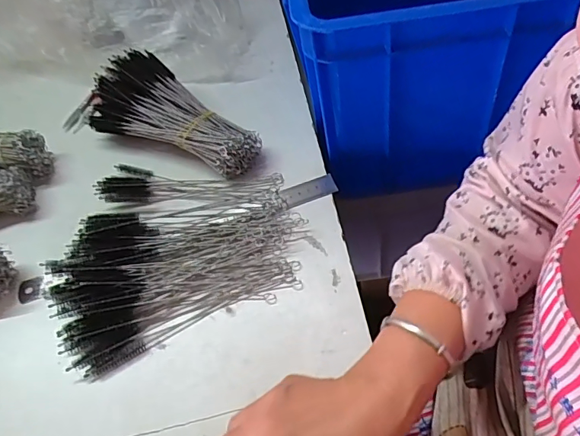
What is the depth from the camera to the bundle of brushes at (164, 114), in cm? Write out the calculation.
Edge pixels: (95, 81), (261, 141)
Physical size across the view ≈ 20.3 cm
Size in the image = √((261 - 95)² + (141 - 81)²) = 177 px
Focal length ≈ 470 px
Distance = focal length · physical size / size in the image = 470 · 20.3 / 177 = 53.9 cm
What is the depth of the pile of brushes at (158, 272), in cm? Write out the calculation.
Edge pixels: (42, 266), (299, 266)
Physical size across the view ≈ 25.7 cm
Size in the image = 299 - 42 = 257 px
Distance = focal length · physical size / size in the image = 470 · 25.7 / 257 = 47.0 cm
